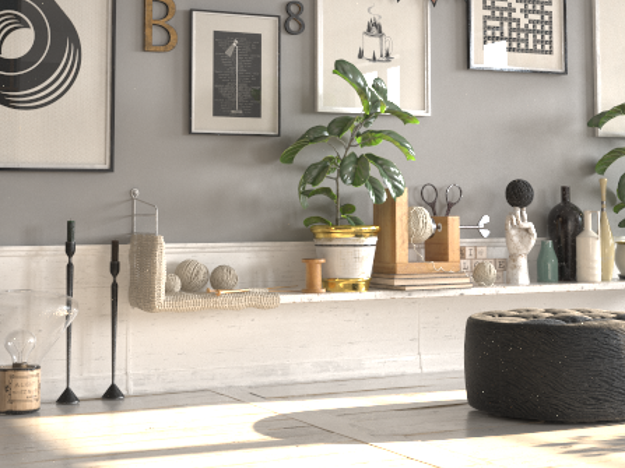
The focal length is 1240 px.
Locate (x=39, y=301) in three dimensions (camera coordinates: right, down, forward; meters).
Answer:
(-0.97, 0.23, 4.47)

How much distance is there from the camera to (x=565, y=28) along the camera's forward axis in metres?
6.01

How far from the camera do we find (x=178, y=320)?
517cm

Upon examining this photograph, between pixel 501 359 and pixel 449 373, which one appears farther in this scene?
pixel 449 373

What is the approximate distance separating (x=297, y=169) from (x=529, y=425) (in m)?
1.66

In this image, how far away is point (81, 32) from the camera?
4939mm

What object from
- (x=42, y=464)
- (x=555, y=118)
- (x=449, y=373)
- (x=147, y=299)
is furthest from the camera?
(x=555, y=118)

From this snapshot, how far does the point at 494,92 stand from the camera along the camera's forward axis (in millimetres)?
5863

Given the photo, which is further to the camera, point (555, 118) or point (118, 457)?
point (555, 118)

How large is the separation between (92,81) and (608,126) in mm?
2650

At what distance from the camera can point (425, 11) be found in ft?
18.6

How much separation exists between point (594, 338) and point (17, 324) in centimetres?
200

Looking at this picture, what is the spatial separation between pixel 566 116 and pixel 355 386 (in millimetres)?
1816

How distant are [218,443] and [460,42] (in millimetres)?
2571

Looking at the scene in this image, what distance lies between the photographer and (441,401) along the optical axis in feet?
15.7

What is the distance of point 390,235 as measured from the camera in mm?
5364

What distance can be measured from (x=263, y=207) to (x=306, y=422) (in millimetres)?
1257

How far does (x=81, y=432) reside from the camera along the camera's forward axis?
420cm

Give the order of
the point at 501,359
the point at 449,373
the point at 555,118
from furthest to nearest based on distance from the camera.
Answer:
1. the point at 555,118
2. the point at 449,373
3. the point at 501,359

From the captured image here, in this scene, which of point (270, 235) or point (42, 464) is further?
point (270, 235)

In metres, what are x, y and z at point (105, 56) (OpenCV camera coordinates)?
(-0.84, -0.72, 4.98)

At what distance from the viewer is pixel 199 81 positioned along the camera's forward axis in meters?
5.17

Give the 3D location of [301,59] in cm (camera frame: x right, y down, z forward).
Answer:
(-5, -77, 540)
